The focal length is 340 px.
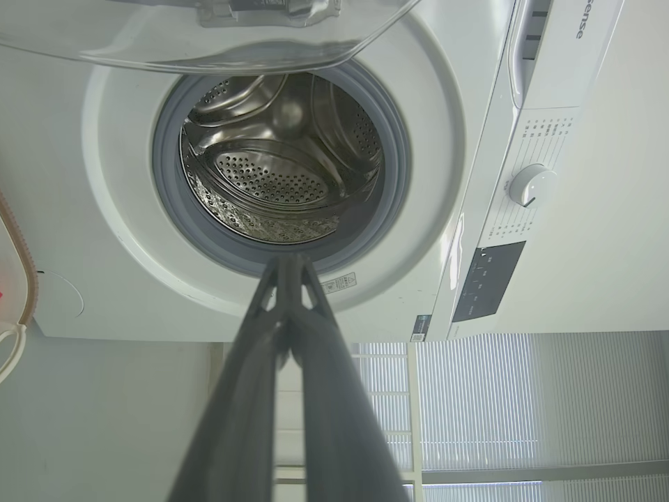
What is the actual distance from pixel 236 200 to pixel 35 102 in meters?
0.269

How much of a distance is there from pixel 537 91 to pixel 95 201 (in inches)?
22.58

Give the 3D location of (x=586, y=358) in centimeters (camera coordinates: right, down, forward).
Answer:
(137.1, 58.9, 198.0)

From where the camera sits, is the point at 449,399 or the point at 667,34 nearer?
the point at 667,34

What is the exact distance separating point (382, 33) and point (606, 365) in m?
2.305

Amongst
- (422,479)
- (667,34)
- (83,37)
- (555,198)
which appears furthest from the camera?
(422,479)

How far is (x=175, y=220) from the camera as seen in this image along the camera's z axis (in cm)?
48.0

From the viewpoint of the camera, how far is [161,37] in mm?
351

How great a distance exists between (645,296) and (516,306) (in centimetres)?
25.5

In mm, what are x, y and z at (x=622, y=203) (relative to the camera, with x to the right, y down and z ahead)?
(424, -70, 531)

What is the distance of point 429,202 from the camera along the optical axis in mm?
490

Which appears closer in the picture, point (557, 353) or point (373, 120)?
point (373, 120)

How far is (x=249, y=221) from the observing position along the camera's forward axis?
53.2 centimetres

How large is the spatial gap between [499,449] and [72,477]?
1.969 m

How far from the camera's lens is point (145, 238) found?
0.492 meters

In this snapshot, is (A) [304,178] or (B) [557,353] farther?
(B) [557,353]

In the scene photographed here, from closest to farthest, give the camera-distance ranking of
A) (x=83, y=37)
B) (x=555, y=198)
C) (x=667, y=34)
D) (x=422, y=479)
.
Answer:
(x=83, y=37), (x=667, y=34), (x=555, y=198), (x=422, y=479)

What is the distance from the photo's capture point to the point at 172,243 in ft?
1.648

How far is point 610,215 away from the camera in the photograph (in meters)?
0.540

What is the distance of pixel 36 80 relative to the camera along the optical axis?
34.7 cm

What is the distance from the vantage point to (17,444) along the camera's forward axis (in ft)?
1.812

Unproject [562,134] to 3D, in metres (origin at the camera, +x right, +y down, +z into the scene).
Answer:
(0.285, -0.146, 0.447)

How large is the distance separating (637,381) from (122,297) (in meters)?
2.504
